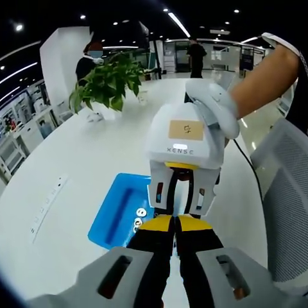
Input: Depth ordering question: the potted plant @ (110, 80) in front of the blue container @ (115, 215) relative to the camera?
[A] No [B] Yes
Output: A
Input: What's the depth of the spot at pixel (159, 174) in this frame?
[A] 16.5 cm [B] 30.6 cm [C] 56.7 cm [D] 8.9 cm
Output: A
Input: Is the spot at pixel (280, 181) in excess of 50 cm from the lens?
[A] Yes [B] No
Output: B
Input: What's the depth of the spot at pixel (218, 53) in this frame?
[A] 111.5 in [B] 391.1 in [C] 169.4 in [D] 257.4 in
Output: C
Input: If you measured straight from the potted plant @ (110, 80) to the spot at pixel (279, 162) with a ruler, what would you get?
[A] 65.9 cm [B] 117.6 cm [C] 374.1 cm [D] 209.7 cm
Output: A
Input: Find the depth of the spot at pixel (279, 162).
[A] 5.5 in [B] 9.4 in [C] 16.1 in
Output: B
